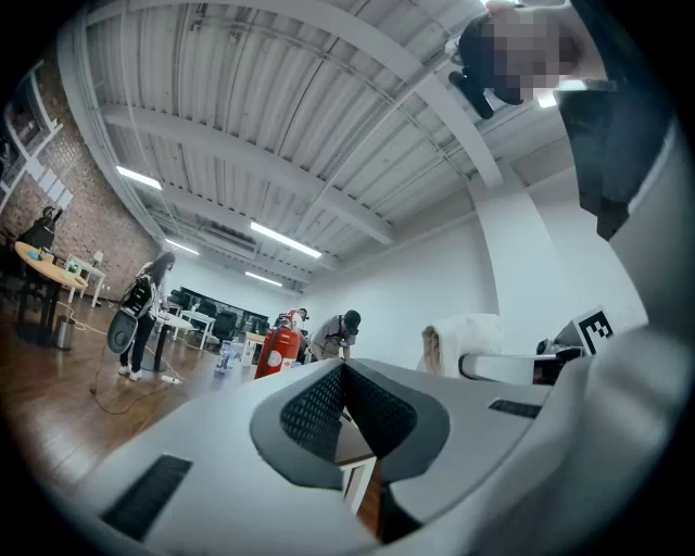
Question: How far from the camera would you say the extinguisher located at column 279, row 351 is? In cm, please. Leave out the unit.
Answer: 51.2

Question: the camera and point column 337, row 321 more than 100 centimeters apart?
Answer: Yes

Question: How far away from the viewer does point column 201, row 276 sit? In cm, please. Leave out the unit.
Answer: 425.6

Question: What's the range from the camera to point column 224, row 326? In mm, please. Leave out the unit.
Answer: 4012

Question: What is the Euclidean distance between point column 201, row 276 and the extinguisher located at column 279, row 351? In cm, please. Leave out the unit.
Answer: 578.5

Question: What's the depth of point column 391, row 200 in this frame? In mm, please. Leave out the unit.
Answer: 2239

